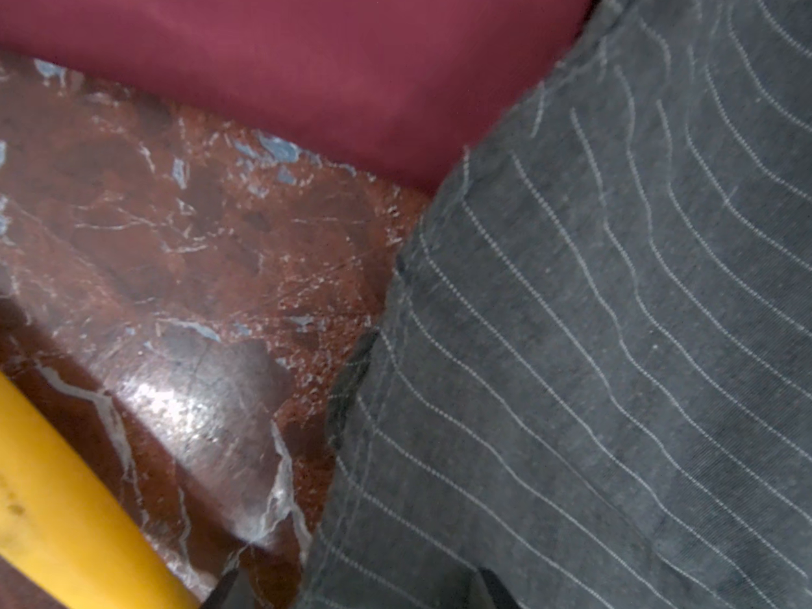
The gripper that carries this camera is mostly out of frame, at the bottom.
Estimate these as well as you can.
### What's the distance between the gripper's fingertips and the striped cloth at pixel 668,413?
About 9.0 cm straight-line.

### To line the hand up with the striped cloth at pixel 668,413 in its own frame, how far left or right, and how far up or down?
Shift 8.1 cm right and 2.3 cm up.

